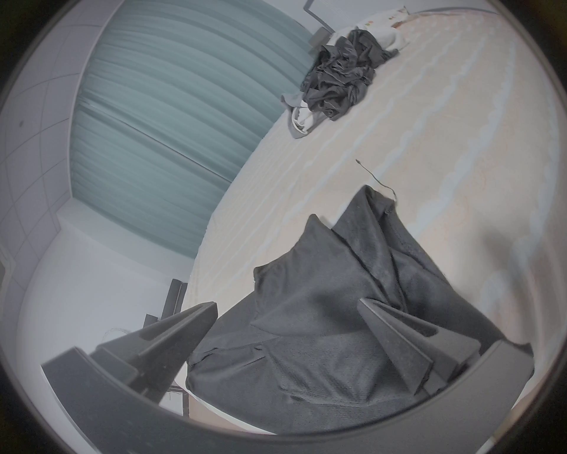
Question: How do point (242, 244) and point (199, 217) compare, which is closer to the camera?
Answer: Point (242, 244).

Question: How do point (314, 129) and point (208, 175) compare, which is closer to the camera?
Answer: Point (314, 129).

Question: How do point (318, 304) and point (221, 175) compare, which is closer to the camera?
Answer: Point (318, 304).

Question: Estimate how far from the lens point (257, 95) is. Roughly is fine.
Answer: 113 cm.

